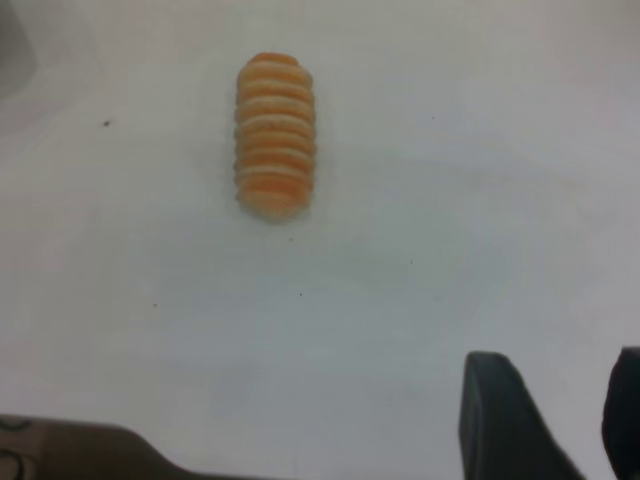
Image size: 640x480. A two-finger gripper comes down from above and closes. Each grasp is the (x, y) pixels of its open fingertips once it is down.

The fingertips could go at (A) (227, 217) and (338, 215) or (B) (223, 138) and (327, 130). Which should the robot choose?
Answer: B

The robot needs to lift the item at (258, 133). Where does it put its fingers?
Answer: [[222, 140], [327, 139]]

